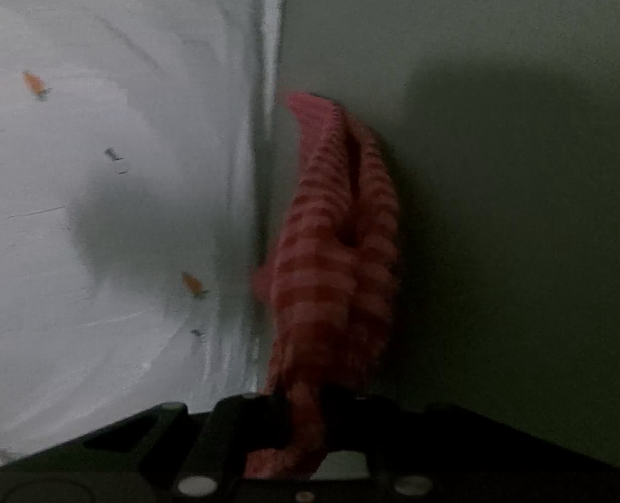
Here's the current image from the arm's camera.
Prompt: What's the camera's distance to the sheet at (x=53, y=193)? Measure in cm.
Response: 51.4

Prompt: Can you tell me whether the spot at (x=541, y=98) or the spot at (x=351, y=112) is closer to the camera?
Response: spot at (x=541, y=98)

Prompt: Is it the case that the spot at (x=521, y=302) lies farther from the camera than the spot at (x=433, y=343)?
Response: No

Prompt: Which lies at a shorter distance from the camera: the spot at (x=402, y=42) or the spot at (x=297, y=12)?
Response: spot at (x=402, y=42)

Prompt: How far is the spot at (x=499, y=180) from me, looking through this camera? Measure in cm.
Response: 15.6

